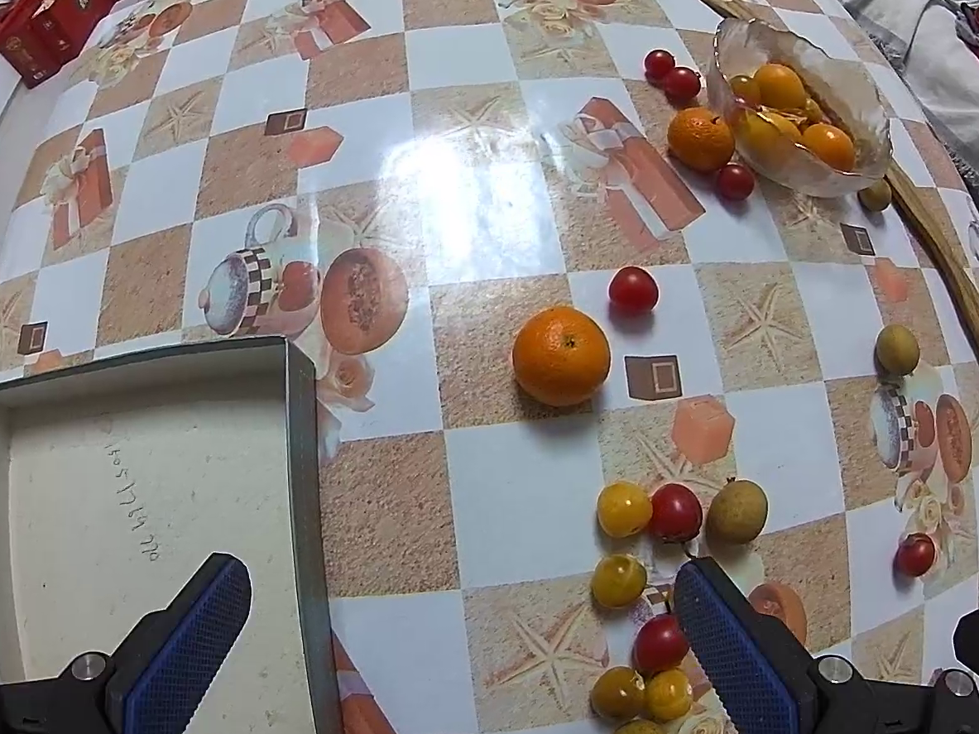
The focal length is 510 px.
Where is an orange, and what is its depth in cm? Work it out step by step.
Position in the image: (562, 352)
Edge pixels: (525, 391), (595, 321)
Span in the image = sqrt((595 - 525)^2 + (391 - 321)^2) = 99 px
True span ≈ 3.8 cm
Depth = focal length * true span / span in the image = 510 * 3.8 / 99 = 19.6 cm
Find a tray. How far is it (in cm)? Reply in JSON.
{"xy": [112, 475], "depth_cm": 20.9}
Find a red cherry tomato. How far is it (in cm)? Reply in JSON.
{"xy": [631, 292], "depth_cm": 20.6}
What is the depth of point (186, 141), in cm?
25.8
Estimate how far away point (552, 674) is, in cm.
19.0
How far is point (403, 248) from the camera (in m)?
0.231
